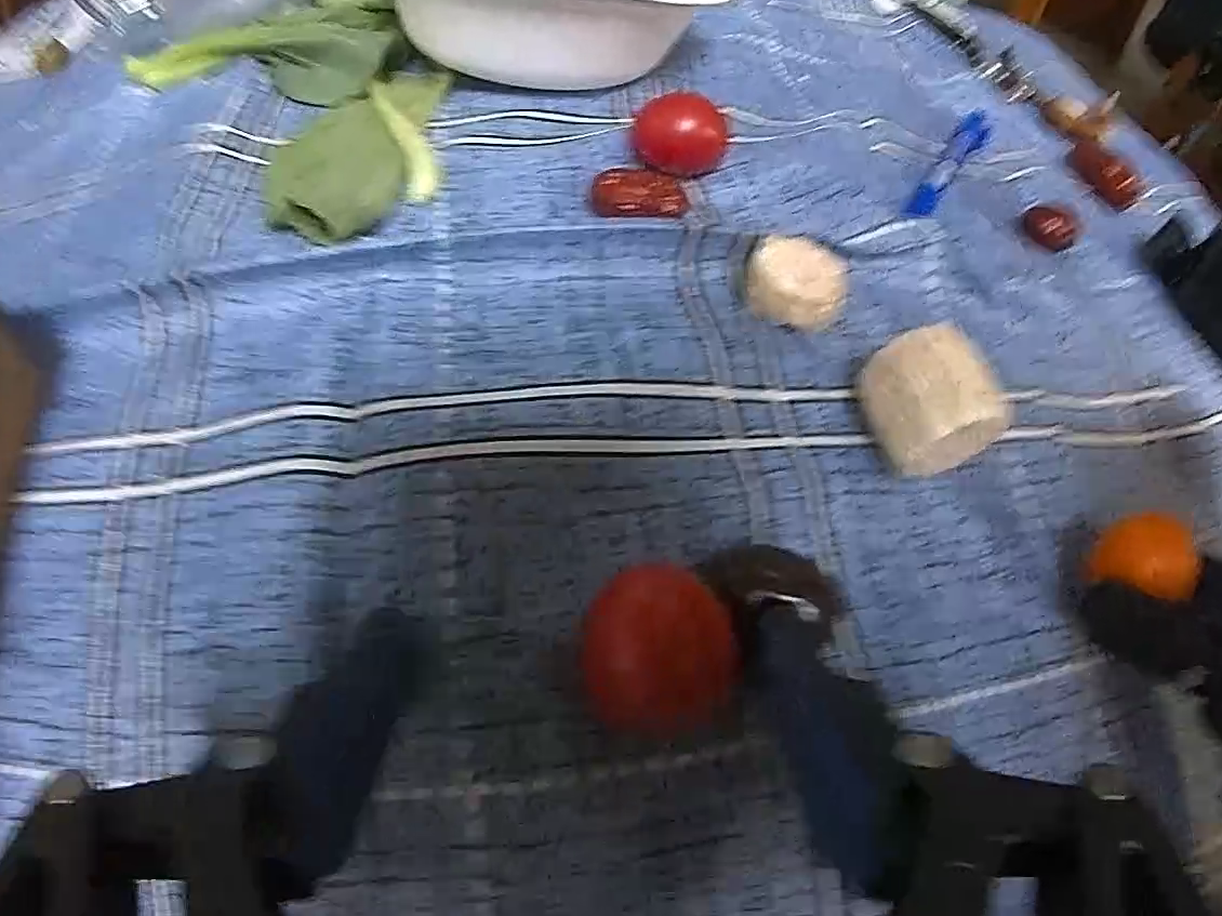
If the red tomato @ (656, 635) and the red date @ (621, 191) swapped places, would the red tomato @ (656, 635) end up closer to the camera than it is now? no
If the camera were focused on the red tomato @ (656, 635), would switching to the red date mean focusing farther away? yes
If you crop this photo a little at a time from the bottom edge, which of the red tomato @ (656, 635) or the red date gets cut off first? the red tomato
